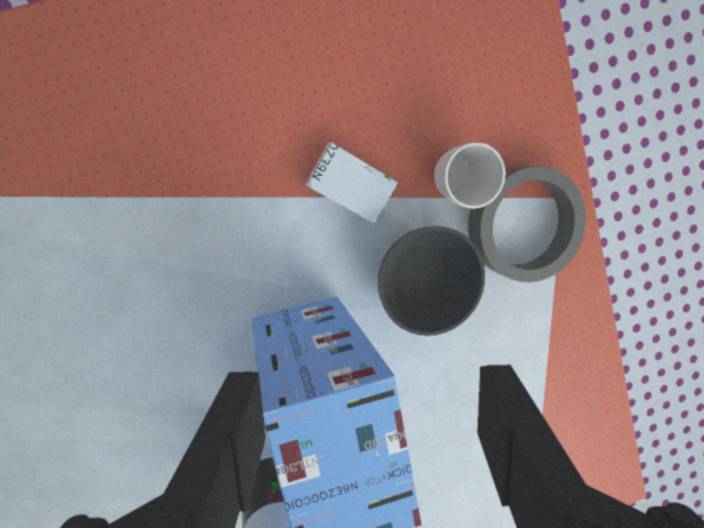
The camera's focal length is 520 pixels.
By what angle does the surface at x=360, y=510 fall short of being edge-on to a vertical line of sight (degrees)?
approximately 90 deg
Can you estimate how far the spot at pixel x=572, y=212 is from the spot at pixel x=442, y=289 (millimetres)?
approximately 128 mm
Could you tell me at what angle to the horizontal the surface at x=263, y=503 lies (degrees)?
approximately 90 deg
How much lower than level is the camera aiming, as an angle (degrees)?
approximately 73 deg
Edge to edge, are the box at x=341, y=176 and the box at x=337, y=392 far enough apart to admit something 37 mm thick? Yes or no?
yes
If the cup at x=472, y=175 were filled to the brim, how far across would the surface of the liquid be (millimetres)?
approximately 45 mm
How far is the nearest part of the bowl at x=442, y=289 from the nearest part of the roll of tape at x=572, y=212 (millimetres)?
approximately 11 mm
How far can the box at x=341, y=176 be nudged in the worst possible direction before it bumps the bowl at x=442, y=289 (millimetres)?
approximately 22 mm
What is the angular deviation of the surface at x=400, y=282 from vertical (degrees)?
approximately 89 deg
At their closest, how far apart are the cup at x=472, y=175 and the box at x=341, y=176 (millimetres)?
approximately 30 mm
